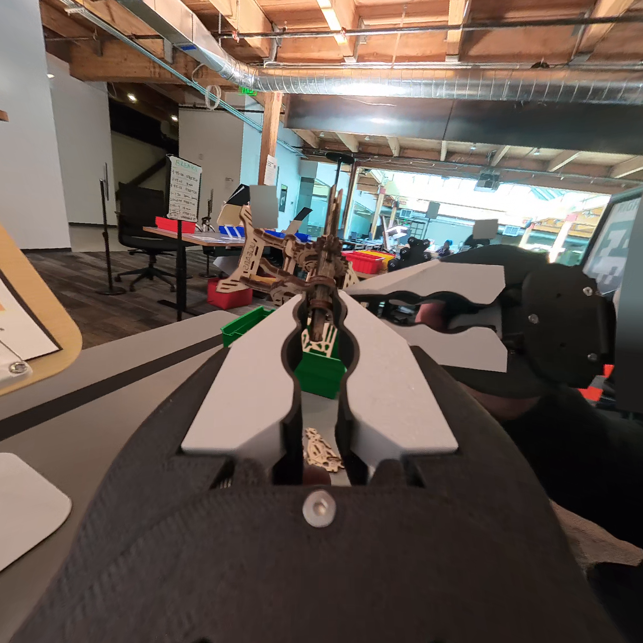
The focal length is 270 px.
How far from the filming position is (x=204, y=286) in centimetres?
357.5

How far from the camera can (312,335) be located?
13.2cm

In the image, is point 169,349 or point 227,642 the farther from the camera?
point 169,349

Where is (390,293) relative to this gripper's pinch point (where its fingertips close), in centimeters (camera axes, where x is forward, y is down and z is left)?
(0.3, 0.0, -4.0)

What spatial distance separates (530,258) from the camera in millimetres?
167

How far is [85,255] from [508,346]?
5243mm

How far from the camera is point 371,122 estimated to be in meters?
3.86

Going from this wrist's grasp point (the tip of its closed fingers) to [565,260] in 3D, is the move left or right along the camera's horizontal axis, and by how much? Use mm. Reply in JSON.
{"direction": "right", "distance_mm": 4366}

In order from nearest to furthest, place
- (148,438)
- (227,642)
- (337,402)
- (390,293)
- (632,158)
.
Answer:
(227,642) < (148,438) < (390,293) < (337,402) < (632,158)

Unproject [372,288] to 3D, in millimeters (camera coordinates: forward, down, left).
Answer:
(154, -19, -29)

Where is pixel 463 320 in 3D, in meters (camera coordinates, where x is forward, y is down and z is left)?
(0.175, -0.001, -0.092)

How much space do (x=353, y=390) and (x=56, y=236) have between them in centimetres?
527.2

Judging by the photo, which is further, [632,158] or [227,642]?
[632,158]

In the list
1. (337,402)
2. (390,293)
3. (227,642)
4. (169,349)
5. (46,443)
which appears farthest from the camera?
(169,349)

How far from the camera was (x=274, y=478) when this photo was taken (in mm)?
304

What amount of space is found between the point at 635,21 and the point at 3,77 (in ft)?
19.57

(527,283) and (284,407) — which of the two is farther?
(527,283)

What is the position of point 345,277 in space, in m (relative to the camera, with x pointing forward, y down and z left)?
(0.162, -0.027, -0.014)

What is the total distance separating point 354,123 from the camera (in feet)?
12.98

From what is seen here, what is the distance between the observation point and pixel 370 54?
3507mm

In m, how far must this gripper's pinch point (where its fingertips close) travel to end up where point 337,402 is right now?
0.47

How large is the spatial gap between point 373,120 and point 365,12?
1.04 m

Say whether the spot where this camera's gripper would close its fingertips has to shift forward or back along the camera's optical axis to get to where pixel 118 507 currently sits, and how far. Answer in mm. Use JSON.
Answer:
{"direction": "back", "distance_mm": 99}

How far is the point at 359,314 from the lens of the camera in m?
0.11

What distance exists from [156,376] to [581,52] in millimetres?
4583

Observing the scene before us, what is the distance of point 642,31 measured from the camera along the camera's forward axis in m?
2.57

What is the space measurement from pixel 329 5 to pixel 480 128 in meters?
2.18
